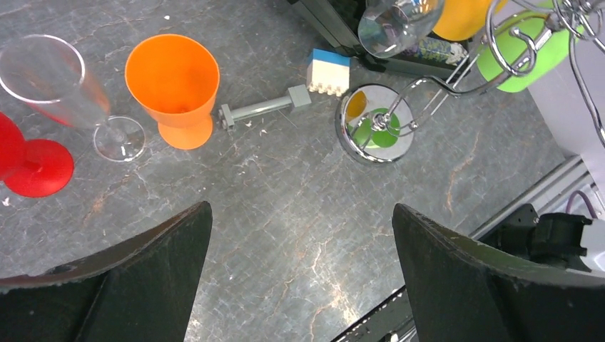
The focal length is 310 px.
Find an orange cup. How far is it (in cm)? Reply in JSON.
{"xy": [170, 73], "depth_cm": 33.8}
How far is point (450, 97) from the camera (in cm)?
60.5
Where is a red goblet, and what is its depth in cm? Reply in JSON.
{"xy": [36, 162], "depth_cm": 38.3}
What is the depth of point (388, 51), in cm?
34.6
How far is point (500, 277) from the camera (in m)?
0.068
